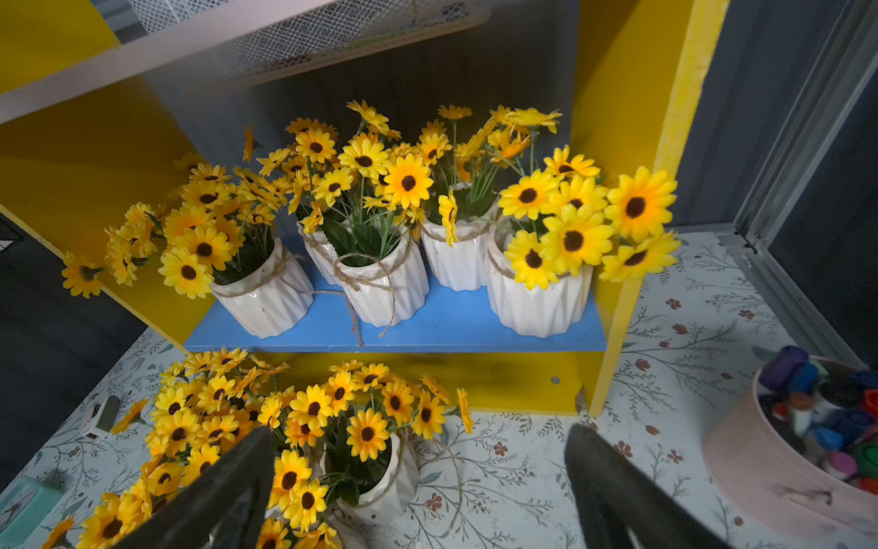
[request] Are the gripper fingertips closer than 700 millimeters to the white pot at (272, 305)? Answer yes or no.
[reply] Yes
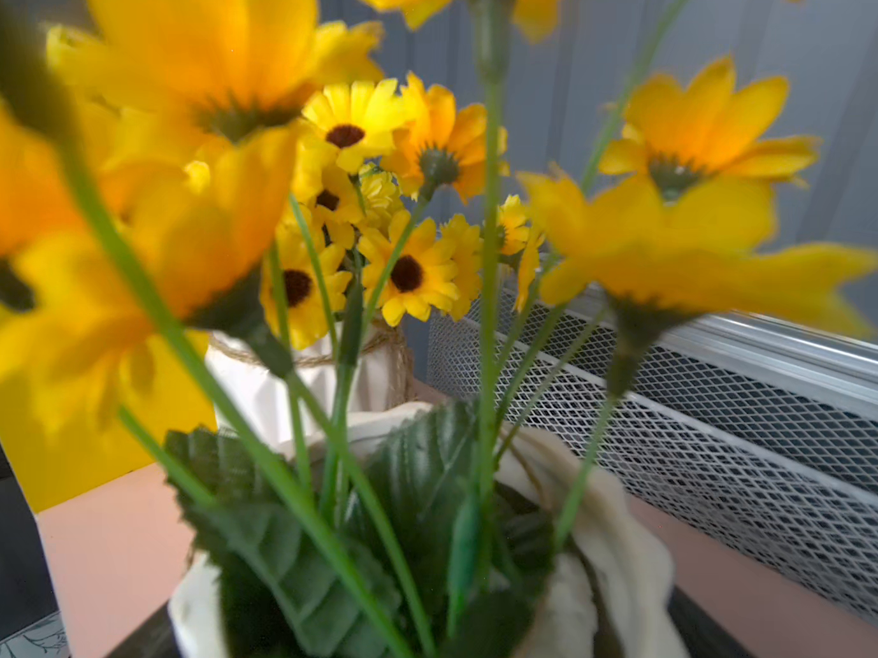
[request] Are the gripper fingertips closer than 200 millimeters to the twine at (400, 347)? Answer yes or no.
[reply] Yes
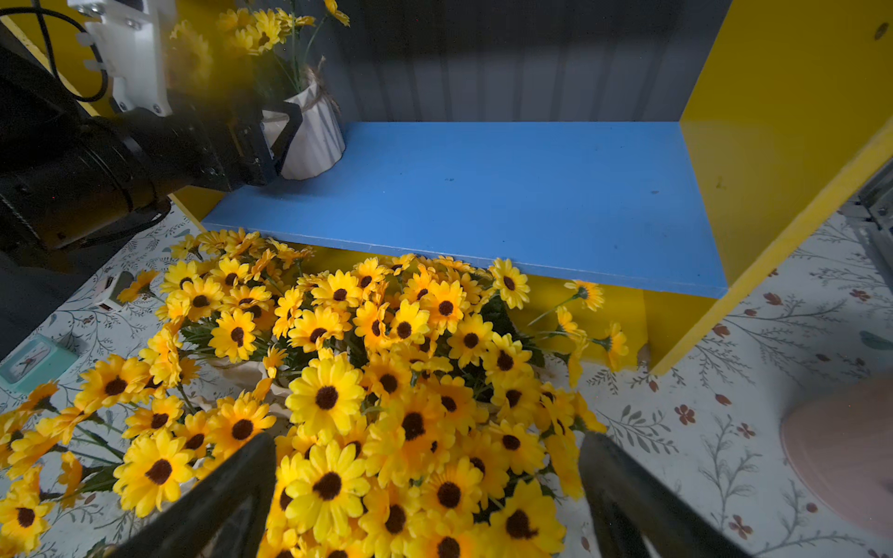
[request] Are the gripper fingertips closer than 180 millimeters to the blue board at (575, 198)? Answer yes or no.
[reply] No
